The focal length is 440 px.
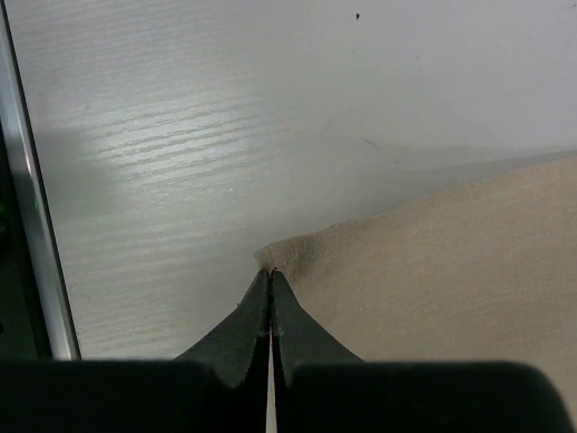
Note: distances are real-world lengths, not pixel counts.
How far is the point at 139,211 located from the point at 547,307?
0.683ft

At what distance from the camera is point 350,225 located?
20.9 centimetres

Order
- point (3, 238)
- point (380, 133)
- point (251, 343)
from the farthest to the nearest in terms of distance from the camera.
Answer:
point (380, 133) > point (3, 238) > point (251, 343)

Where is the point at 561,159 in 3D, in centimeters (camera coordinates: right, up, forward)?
(13.8, 2.9, 22.2)

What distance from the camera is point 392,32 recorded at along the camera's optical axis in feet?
0.68

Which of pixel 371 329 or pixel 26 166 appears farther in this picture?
pixel 371 329

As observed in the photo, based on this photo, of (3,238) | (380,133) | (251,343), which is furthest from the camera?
(380,133)

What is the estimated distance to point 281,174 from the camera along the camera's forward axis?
0.20m

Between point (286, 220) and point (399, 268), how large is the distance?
6.0cm

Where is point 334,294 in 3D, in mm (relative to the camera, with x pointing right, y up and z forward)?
(22, -37, 210)

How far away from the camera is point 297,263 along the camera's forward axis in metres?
0.20

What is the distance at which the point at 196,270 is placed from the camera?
0.20 m

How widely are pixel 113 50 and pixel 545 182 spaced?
21.8 cm

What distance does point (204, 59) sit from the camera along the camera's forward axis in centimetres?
19.7

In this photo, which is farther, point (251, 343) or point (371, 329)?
point (371, 329)

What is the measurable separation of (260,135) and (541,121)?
142 mm

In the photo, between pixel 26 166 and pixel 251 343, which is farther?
pixel 26 166

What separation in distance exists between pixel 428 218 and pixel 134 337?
0.15 metres

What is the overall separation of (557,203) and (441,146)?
0.07m

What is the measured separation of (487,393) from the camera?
3.2 centimetres

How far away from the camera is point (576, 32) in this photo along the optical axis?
0.722 ft

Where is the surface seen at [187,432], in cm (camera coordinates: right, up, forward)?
(-0.7, -1.5, 3.1)

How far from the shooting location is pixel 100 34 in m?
0.19
